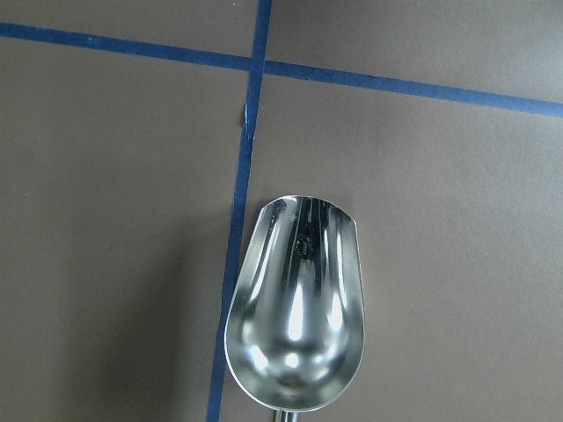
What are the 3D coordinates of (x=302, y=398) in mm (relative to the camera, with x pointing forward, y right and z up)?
(299, 14, -139)

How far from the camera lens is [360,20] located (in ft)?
1.001

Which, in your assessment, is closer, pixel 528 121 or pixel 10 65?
pixel 10 65

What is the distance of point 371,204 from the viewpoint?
0.316 m

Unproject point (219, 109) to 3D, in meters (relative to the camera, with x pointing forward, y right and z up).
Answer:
(0.305, -0.047, 0.075)

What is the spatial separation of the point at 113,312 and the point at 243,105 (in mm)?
187

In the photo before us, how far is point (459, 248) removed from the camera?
12.70 inches

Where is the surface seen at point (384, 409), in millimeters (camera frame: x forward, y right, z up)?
(329, 83, -162)

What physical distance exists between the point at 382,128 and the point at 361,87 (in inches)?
1.37

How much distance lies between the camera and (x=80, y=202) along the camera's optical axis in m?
0.305

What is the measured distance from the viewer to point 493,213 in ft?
1.055

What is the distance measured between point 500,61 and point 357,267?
0.635 feet

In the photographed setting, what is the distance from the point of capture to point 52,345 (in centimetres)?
31.2

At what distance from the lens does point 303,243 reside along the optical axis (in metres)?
0.297

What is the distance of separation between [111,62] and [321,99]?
15.8 centimetres

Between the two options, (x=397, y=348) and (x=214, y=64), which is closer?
(x=214, y=64)

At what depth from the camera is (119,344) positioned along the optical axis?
31.5 cm

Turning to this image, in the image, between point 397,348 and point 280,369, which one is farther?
point 397,348

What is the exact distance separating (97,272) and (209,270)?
8.5 centimetres

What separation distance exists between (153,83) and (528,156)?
294 mm

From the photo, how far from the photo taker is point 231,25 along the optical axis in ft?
0.987
